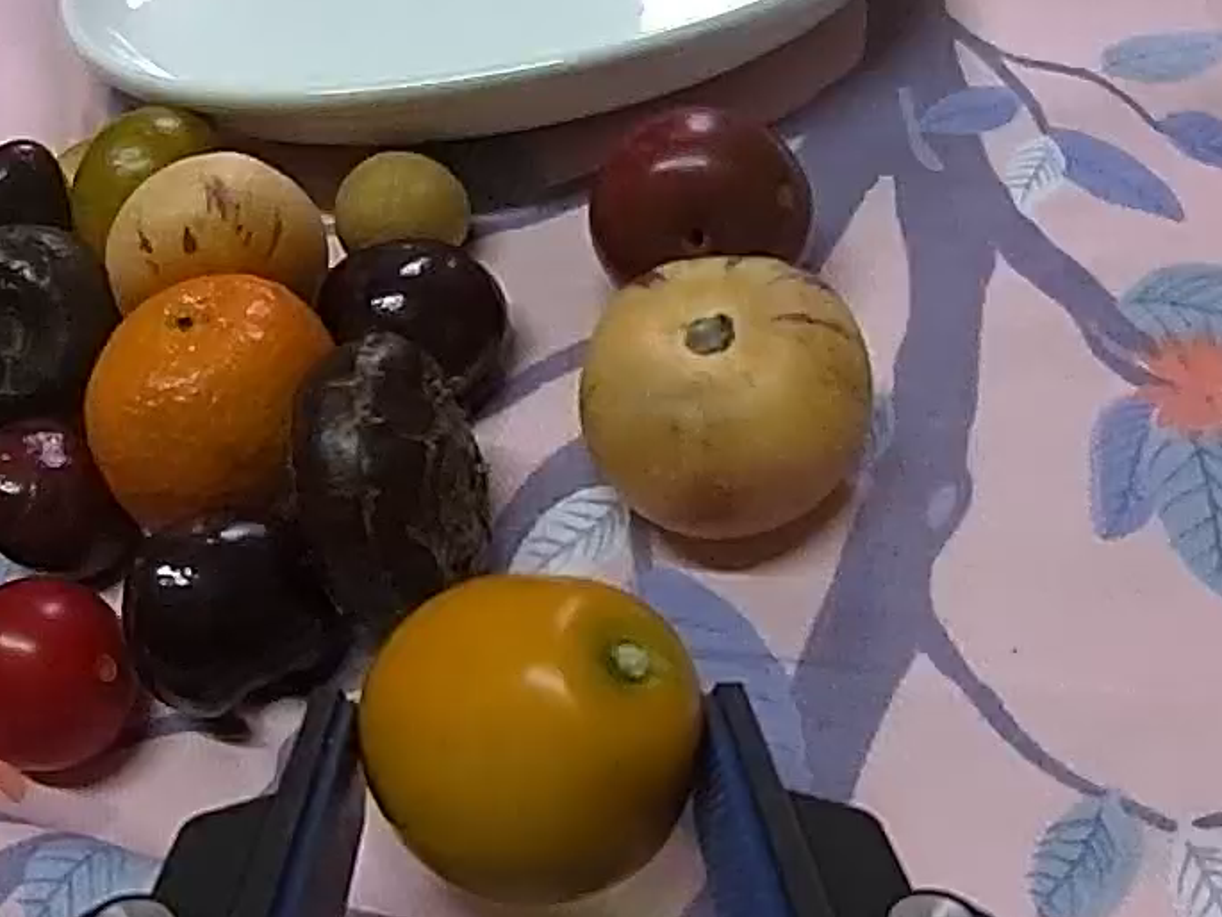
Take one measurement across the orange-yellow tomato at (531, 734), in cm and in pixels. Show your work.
Physical size ≈ 3.5 cm
Edges: (531, 575), (531, 907)
Apparent size = 907 - 575 = 332 px
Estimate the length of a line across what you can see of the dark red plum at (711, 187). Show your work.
Physical size ≈ 3.9 cm
Edges: (588, 204), (805, 175)
Apparent size = sqrt((805 - 588)^2 + (204 - 175)^2) = 219 px
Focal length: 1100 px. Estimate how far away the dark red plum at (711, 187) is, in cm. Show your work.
Depth = focal length * physical size / apparent size = 1100 * 3.9 / 219 = 19.6 cm
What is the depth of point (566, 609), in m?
0.11
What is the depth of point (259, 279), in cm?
18.3
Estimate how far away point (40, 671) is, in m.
0.15
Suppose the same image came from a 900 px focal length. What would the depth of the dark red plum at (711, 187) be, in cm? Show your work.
Depth = focal length * physical size / apparent size = 900 * 3.9 / 219 = 16.0 cm
